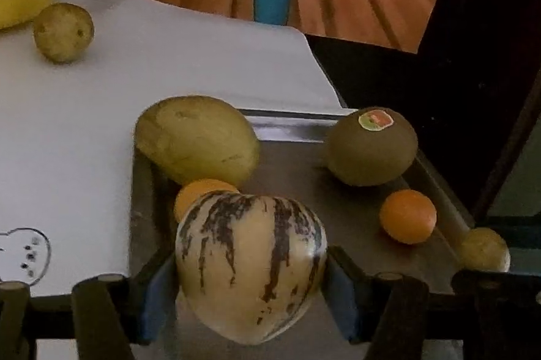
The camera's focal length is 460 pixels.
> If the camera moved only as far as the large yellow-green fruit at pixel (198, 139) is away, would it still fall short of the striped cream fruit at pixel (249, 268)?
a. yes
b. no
b
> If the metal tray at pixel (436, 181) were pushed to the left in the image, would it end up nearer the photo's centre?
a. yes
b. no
a
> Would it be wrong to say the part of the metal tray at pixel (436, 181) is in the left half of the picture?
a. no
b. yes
b
